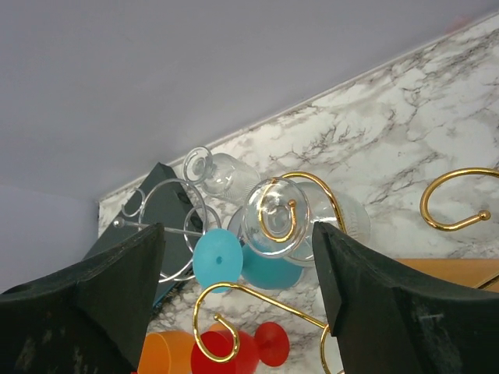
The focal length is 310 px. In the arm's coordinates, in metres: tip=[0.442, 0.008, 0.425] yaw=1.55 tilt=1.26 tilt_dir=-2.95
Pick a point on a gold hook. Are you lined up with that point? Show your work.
Gold hook: pixel (236, 344)
Spot straight below the gripper: (303, 245)
Error right in the image ≈ -0.063 m
Error up in the image ≈ -0.066 m
Image right, in the arm's axes = (cos(yaw), sin(yaw)) = (cos(1.55), sin(1.55)) = (0.021, 1.000)
Image up, in the arm's axes = (-sin(yaw), cos(yaw)) = (-1.000, 0.021)
Move = error right × image right + error up × image up = -0.063 × (0.021, 1.000) + (-0.066) × (-1.000, 0.021) = (0.065, -0.064) m
New position = tip + move = (0.442, 0.008) + (0.065, -0.064) = (0.507, -0.056) m
Distance to move = √(0.065² + (-0.064)²) = 0.091 m
Lined up (within 0.02 m)? 0.091 ≥ 0.02, so no
